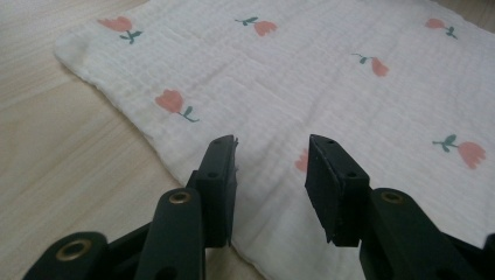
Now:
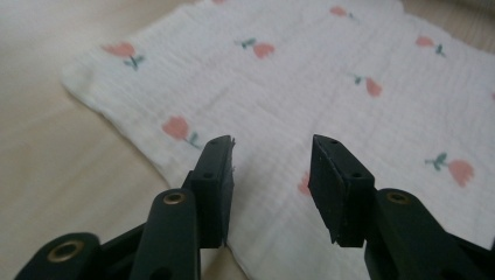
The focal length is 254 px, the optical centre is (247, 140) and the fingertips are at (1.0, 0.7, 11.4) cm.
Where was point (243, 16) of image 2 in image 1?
out of view
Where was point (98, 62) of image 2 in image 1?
[93, 35]
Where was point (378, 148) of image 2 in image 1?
[383, 128]
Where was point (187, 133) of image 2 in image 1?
[181, 106]
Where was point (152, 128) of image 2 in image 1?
[145, 100]
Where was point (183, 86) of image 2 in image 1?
[180, 61]
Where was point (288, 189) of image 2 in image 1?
[285, 165]
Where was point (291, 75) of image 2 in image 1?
[293, 53]
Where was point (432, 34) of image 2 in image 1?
[443, 16]
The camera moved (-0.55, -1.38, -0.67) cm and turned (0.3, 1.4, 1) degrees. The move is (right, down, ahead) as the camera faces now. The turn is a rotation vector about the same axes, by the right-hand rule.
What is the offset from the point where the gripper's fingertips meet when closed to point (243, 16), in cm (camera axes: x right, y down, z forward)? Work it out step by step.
In image 1: out of view, so can't triangulate
Estimated depth ≈ 21.9 cm
Right of the camera = (x − centre x) × depth ÷ focal length = (243 − 247) × 21.9 ÷ 254 = -0.3 cm
Down from the camera = (y − centre y) × depth ÷ focal length = (16 − 140) × 21.9 ÷ 254 = -10.7 cm
Offset = (right, down, depth) − fingertips = (-0.3, -10.7, 21.9) − (1.0, 0.7, 11.4) = (-1.3, -11.4, 10.5) cm
Would the fingertips close on that exact spot? no
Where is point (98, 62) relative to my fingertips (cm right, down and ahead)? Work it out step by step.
In image 1: (93, 35)
Lens distortion: small
Corrected for the turn = (93, 35) rotated by (-0.3, -1.4, -1) degrees = (83, 38)
Parallax in y = 38 − 62 = -24 px
Pixels from centre = 38 − 140 = -102 px
Depth = (focal length × move down − pixels from centre × move ahead) ÷ parallax = (254 × (-1.38) − (-102) × (-0.67)) ÷ (-24) = (-350.52 − 68.34) ÷ (-24) = -418.86 ÷ (-24) = 17.5 cm
Right of the camera = (x − centre x) × depth ÷ focal length = (98 − 247) × 17.5 ÷ 254 = -10.3 cm
Down from the camera = (y − centre y) × depth ÷ focal length = (62 − 140) × 17.5 ÷ 254 = -5.4 cm
Offset = (right, down, depth) − fingertips = (-10.3, -5.4, 17.5) − (1.0, 0.7, 11.4) = (-11.3, -6.1, 6.1) cm
Would the fingertips close on that exact spot? no
